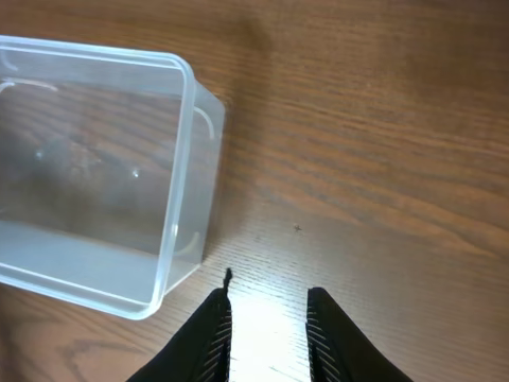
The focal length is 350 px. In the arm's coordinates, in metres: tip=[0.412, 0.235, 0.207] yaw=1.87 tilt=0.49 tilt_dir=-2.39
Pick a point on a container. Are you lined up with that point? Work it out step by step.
Container: pixel (77, 126)
Going straight down, the gripper lands at: (324, 232)
Error right in the picture ~ -0.256 m
Error up in the picture ~ 0.103 m
Picture right, in the arm's axes = (cos(yaw), sin(yaw)) = (cos(1.87), sin(1.87)) = (-0.295, 0.956)
Picture up, in the arm's axes = (-sin(yaw), cos(yaw)) = (-0.956, -0.295)
Move = error right * picture right + error up * picture up = -0.256 * (-0.295, 0.956) + 0.103 * (-0.956, -0.295) = (-0.023, -0.275) m
New position = tip + move = (0.412, 0.235) + (-0.023, -0.275) = (0.389, -0.040) m
Length of the move = sqrt((-0.023)**2 + (-0.275)**2) = 0.276 m
Lined up (within 0.02 m)? 0.276 >= 0.02, so no
